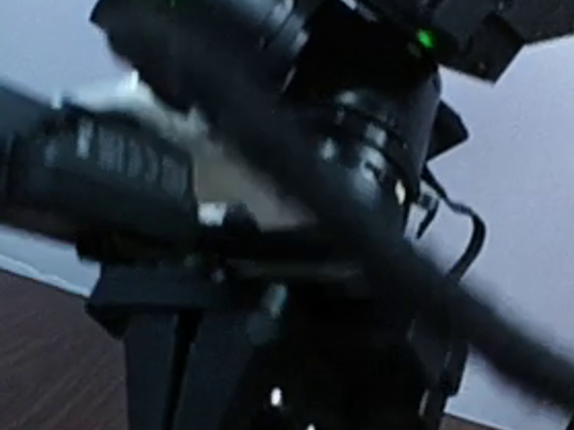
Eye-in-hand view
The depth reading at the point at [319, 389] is 17.9 cm.
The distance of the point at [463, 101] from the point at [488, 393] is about 26.7 cm.
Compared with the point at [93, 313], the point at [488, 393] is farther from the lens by 44.2 cm.
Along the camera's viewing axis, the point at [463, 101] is 58.0 cm out.
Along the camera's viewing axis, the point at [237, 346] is 15.5 cm out.
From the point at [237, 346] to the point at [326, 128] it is 7.2 cm.
